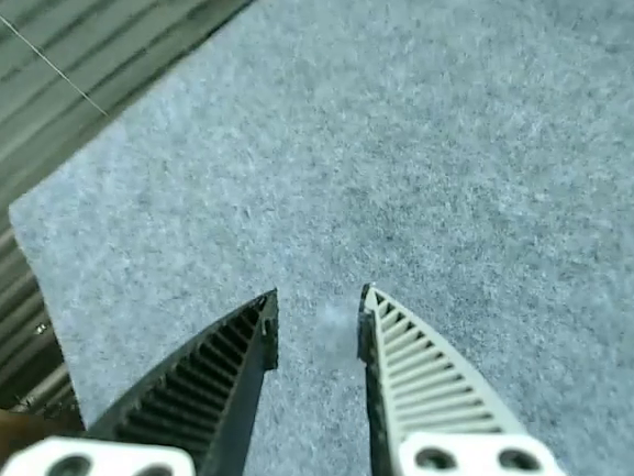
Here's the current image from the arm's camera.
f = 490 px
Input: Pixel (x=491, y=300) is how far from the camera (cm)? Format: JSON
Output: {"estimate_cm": 18.6}
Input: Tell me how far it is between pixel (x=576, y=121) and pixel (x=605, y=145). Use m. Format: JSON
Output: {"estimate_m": 0.016}
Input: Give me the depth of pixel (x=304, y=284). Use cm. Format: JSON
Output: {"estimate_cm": 21.9}
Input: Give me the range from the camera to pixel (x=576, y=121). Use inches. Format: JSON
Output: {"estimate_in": 7.9}
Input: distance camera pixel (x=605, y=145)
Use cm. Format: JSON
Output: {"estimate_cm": 19.2}
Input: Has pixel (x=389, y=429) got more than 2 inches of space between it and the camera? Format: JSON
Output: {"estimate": true}
